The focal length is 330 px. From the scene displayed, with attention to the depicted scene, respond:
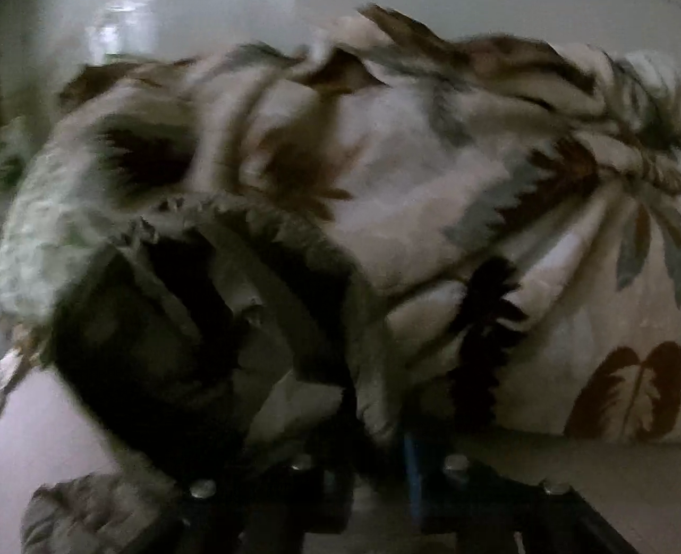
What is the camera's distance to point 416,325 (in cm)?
21.5

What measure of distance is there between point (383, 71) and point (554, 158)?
185 mm

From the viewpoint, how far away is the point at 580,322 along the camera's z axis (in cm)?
18.7

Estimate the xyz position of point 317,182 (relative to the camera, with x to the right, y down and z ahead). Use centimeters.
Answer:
(-1.9, -7.3, 25.0)

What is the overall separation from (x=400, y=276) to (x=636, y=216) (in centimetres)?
19.7

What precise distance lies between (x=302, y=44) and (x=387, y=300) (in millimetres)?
336

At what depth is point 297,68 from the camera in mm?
298

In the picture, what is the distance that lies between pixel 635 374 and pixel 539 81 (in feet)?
0.812

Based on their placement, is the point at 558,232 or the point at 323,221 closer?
the point at 558,232

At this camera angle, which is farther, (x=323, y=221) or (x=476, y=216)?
(x=323, y=221)

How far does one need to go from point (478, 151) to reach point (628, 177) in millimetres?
136

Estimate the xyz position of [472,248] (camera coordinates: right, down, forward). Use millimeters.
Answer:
(83, -20, 197)

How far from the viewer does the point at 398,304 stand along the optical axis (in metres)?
0.221

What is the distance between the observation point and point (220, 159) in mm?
234

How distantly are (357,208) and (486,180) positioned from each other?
94mm

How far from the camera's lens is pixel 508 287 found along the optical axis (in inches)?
7.81

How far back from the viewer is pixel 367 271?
0.220 meters

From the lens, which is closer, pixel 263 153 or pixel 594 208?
pixel 594 208

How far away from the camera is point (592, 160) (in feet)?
0.593

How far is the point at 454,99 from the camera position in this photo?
0.222 m

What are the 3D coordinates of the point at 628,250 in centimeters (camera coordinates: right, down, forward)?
(20.9, -2.7, 17.4)
